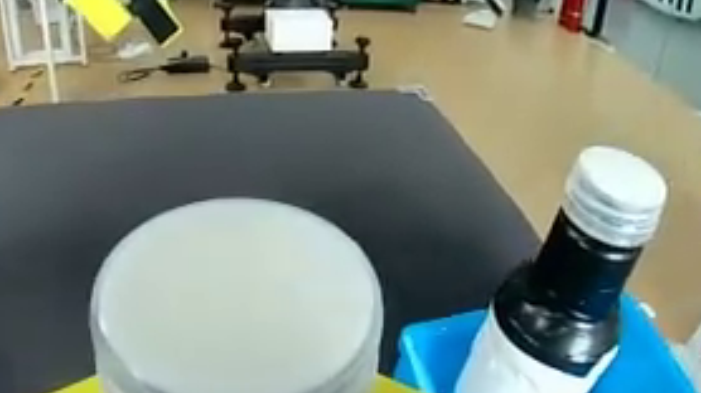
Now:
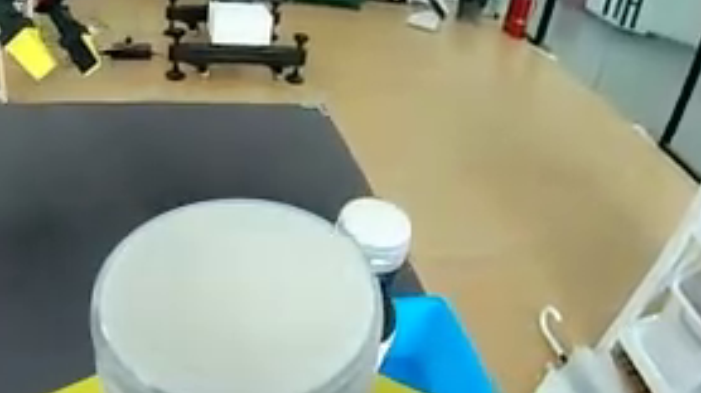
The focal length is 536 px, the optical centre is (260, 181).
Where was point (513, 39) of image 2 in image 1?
[570, 32]
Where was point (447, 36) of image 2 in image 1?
[504, 33]
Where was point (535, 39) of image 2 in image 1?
[592, 31]
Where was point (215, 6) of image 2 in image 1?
[272, 13]
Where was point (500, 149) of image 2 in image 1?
[573, 145]
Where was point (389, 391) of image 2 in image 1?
on the gripper
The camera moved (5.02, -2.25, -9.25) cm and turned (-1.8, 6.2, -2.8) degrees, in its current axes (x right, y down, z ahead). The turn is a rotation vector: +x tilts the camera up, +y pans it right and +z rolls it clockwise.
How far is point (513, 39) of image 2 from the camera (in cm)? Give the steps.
Same point in image 1: (570, 32)
Lens distortion: too large to triangulate
Estimated depth ≈ 379.5 cm
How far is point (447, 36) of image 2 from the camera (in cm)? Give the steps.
Same point in image 1: (504, 33)
Lens distortion: too large to triangulate
Estimated depth ≈ 358.5 cm
